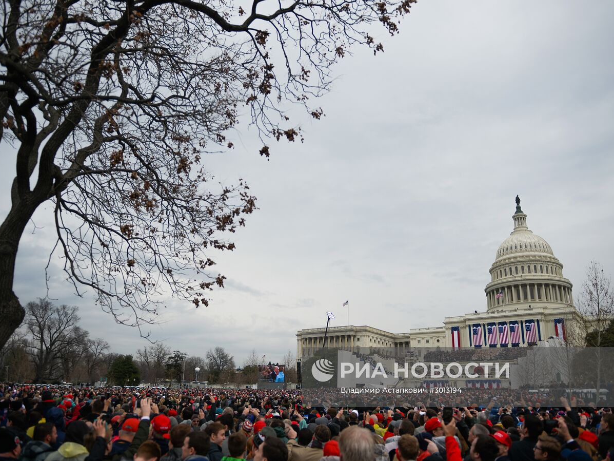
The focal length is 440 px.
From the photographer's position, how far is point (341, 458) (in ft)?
11.9

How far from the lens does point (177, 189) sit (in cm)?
944

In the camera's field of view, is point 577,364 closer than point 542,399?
No

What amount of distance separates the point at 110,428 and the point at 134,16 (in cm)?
618

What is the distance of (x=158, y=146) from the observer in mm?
9052

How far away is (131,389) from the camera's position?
45.5m

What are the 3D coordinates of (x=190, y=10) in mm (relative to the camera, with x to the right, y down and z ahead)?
(-2436, -4584, 9184)

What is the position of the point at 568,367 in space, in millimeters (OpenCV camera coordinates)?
(17872, 9343, 30471)

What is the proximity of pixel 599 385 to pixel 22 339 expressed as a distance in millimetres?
86556

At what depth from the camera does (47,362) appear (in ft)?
212

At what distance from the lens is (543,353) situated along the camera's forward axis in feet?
115

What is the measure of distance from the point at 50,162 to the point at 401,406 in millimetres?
16919

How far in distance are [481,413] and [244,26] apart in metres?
8.71

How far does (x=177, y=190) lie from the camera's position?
9.44 m

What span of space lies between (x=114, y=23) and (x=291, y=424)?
28.0 ft

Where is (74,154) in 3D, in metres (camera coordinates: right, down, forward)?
(-4.64, -1.52, 8.76)

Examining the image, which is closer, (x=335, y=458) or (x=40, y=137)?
(x=335, y=458)

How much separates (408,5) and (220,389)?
60.9 metres

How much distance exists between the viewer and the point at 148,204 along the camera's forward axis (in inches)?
310

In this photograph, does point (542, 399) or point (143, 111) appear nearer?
point (143, 111)

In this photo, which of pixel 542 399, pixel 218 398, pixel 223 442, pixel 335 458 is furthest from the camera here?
pixel 542 399

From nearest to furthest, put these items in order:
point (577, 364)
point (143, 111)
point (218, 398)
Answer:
point (143, 111), point (218, 398), point (577, 364)

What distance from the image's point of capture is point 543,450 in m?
5.08
